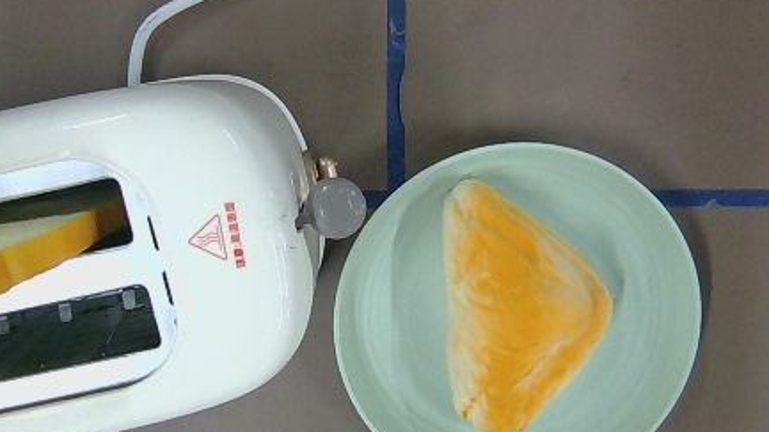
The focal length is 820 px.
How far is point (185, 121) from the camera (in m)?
0.29
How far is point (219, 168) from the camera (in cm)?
29.5
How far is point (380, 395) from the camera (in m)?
0.46
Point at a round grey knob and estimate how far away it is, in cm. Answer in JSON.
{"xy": [332, 208], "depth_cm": 31.8}
